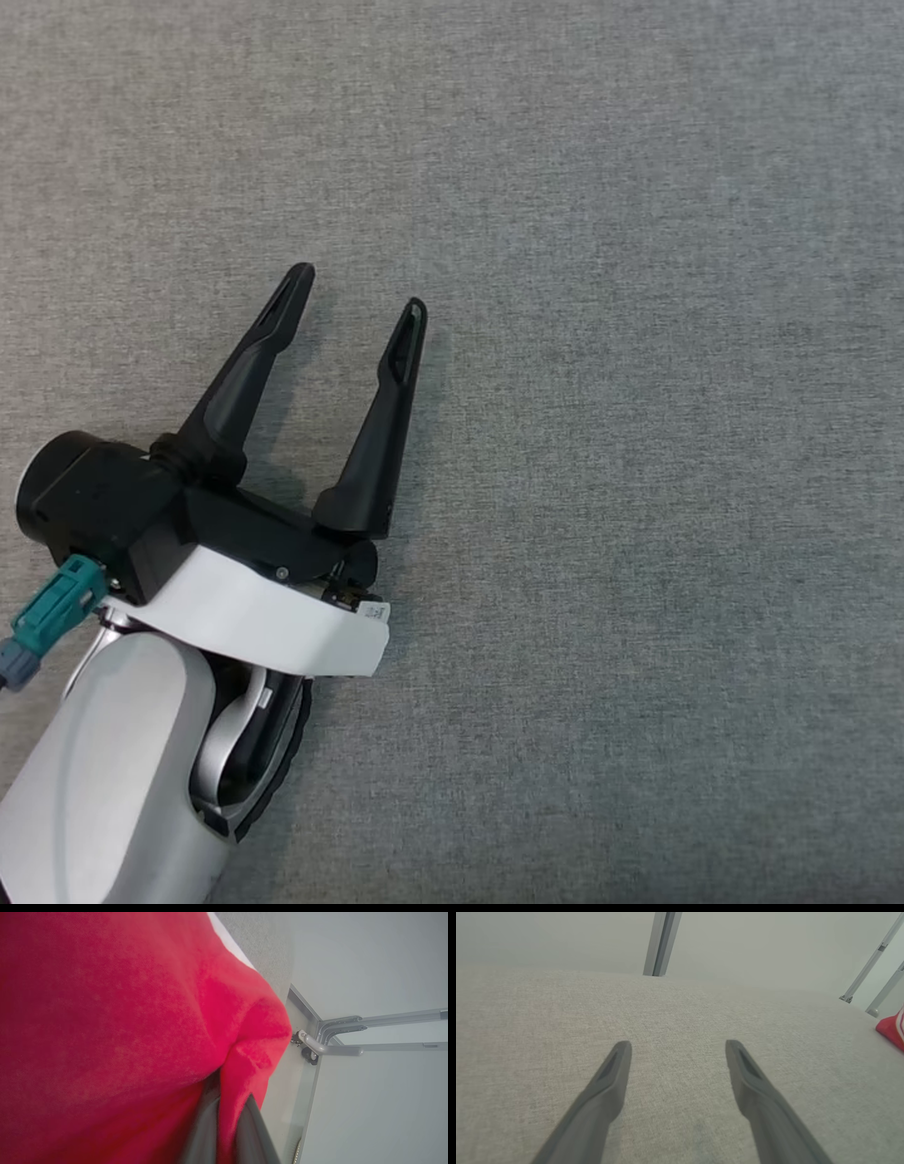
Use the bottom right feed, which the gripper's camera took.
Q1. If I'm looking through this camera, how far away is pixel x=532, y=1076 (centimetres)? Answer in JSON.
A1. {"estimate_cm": 12.9}

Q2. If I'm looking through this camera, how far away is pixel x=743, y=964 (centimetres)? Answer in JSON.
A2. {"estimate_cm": 73.1}

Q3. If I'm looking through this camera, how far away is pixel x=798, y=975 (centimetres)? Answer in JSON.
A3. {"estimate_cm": 85.9}

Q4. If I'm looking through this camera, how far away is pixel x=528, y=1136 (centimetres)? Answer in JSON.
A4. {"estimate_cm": 10.5}

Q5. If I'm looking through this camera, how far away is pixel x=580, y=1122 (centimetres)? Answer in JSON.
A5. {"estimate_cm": 6.8}

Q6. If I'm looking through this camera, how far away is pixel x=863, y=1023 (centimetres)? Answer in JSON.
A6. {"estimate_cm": 37.0}

